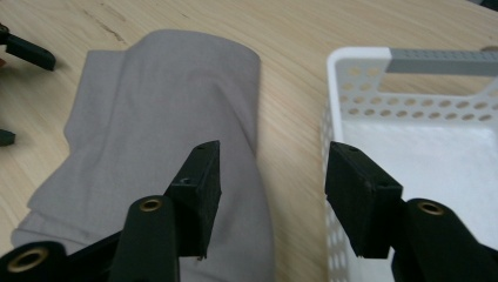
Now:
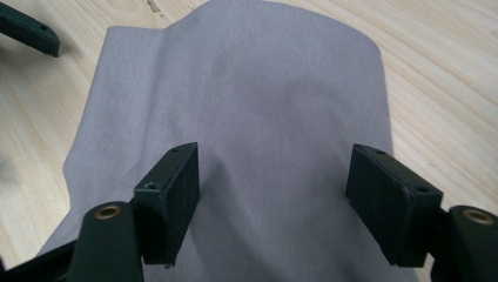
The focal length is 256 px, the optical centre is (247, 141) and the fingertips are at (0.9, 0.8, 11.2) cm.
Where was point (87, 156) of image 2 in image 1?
[79, 122]
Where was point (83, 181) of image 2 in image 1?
[77, 135]
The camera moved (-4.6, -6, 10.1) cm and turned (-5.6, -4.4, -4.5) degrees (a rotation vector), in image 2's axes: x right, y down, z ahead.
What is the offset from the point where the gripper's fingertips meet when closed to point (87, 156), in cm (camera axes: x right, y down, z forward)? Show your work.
In image 1: (79, 122)
Lens distortion: small
Without the rotation = (79, 122) rotated by (5.6, 4.4, 4.5) degrees = (107, 86)
Disparity in y = 86 - 156 = -70 px
Pixels from centre = 86 - 141 = -55 px
Depth = (focal length · move down - pixels from centre · move ahead) / disparity = (256 · (-6) - (-55) · 10.1) / (-70) = (-1536 - (-555.5)) / (-70) = -980.5 / (-70) = 14.0 cm
Right of the camera = (x - centre x) · depth / focal length = (87 - 247) · 14.0 / 256 = -8.8 cm
Down from the camera = (y - centre y) · depth / focal length = (156 - 141) · 14.0 / 256 = 0.8 cm
Offset = (right, down, depth) - fingertips = (-8.8, 0.8, 14.0) - (0.9, 0.8, 11.2) = (-9.7, 0.0, 2.8) cm
Between the fingers? no
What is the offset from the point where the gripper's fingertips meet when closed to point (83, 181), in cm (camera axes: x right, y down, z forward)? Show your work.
In image 1: (77, 135)
Lens distortion: small
Without the rotation = (77, 135) rotated by (5.6, 4.4, 4.5) degrees = (104, 99)
Disparity in y = 99 - 181 = -82 px
Pixels from centre = 99 - 141 = -42 px
Depth = (focal length · move down - pixels from centre · move ahead) / disparity = (256 · (-6) - (-42) · 10.1) / (-82) = (-1536 - (-424.2)) / (-82) = -1111.8 / (-82) = 13.6 cm
Right of the camera = (x - centre x) · depth / focal length = (83 - 247) · 13.6 / 256 = -8.7 cm
Down from the camera = (y - centre y) · depth / focal length = (181 - 141) · 13.6 / 256 = 2.1 cm
Offset = (right, down, depth) - fingertips = (-8.7, 2.1, 13.6) - (0.9, 0.8, 11.2) = (-9.6, 1.3, 2.4) cm
Between the fingers? no
